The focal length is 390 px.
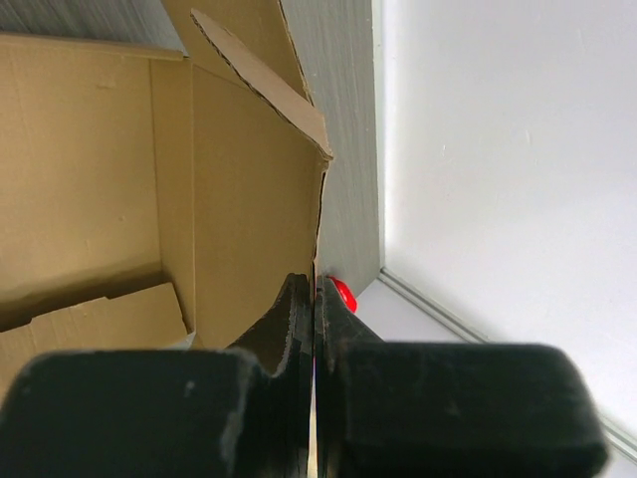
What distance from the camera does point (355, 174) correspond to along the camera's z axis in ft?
2.089

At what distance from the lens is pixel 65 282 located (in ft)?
1.127

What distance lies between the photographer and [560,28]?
0.374 metres

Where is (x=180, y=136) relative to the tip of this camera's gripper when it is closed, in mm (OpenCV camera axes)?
(-96, -93, 130)

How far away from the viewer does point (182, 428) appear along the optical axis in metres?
0.030

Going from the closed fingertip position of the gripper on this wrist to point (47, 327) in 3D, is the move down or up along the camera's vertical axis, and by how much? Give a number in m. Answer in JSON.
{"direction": "down", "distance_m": 0.054}

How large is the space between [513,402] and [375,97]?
1.921ft

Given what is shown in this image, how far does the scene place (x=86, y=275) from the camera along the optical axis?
1.151ft

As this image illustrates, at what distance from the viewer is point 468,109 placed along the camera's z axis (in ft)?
1.667

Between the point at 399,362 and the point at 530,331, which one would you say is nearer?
the point at 399,362

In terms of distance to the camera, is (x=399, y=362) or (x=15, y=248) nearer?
(x=399, y=362)

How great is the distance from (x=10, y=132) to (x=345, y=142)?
0.401 metres

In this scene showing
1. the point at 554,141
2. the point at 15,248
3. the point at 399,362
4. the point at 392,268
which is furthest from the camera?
the point at 392,268

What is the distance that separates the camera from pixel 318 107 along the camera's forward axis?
19.49 inches

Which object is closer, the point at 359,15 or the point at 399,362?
the point at 399,362

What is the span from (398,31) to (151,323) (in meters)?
0.461

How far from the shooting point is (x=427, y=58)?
1.656 ft

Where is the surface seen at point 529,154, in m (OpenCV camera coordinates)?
(0.261, -0.108, 0.484)

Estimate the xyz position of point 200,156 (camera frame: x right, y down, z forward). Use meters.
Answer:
(-0.078, -0.055, 0.254)

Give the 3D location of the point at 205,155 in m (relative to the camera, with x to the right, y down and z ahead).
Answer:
(-0.072, -0.054, 0.248)

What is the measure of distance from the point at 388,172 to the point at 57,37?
54.7 cm

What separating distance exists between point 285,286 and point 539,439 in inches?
4.27

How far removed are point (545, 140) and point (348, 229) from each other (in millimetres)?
347

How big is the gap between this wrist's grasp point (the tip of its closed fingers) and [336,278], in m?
0.635

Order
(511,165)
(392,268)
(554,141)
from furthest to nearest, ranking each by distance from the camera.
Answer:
(392,268)
(511,165)
(554,141)

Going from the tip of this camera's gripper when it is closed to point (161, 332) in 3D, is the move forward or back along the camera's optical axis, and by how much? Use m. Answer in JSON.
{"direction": "forward", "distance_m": 0.205}

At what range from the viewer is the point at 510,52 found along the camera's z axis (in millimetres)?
422
